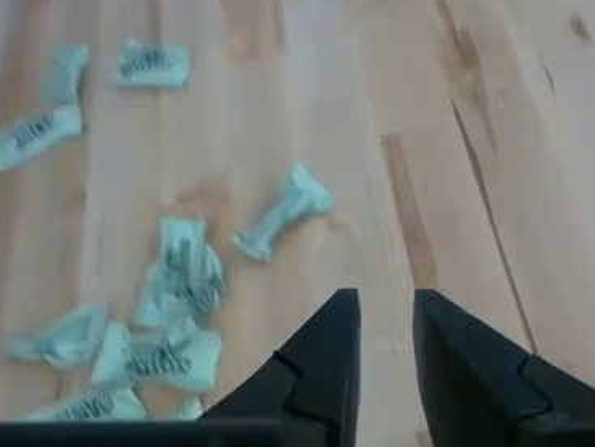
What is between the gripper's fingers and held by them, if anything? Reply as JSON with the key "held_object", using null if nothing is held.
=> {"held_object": null}
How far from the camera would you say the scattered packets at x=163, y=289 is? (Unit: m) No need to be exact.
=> 0.28 m
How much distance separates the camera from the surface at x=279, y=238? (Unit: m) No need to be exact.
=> 0.28 m
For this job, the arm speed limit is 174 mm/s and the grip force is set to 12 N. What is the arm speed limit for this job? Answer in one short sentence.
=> The arm speed limit is 174 mm/s.
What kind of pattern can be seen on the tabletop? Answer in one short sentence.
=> The tabletop has a wood grain pattern with darker streaks.
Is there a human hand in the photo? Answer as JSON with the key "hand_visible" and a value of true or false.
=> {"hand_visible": false}
